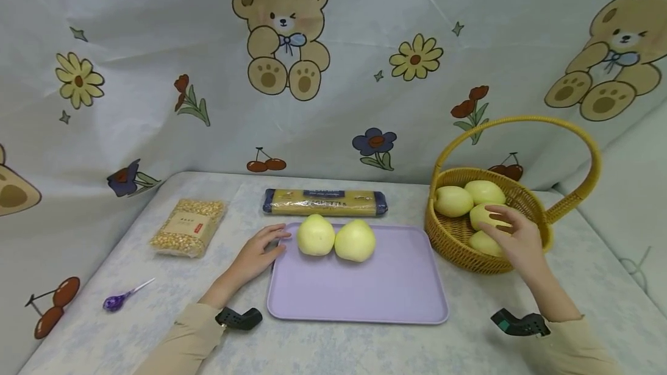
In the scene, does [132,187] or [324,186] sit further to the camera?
[324,186]

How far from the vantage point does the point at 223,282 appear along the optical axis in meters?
0.465

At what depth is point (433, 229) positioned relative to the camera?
55.1 cm

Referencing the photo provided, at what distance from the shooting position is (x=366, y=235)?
1.728ft

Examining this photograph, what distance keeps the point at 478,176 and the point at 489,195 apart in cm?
7.5

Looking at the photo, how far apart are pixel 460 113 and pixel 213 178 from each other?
1.977 feet

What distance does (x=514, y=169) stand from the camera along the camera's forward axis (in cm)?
73.0

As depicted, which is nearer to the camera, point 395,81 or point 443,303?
point 443,303

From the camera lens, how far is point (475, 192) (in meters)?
0.619

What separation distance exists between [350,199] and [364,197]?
0.114 ft

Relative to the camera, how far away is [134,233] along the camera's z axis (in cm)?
58.5

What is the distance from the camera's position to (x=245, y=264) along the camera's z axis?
1.598 ft

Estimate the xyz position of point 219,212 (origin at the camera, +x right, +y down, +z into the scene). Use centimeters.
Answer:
(-23.8, 6.0, 59.7)

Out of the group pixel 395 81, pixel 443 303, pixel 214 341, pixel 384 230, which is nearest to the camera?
pixel 214 341

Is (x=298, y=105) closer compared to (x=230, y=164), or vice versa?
(x=298, y=105)

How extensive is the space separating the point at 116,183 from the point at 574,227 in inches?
37.48

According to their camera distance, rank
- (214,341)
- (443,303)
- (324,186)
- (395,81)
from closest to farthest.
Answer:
(214,341) < (443,303) < (395,81) < (324,186)

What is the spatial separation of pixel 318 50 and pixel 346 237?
390mm

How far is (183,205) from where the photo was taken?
0.589 metres

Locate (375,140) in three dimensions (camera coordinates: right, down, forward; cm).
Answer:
(9.4, -11.8, 64.8)

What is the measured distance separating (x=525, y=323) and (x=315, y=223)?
350mm

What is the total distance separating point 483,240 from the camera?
50.9 cm

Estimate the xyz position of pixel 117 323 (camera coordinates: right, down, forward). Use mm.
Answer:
(-341, 238, 443)
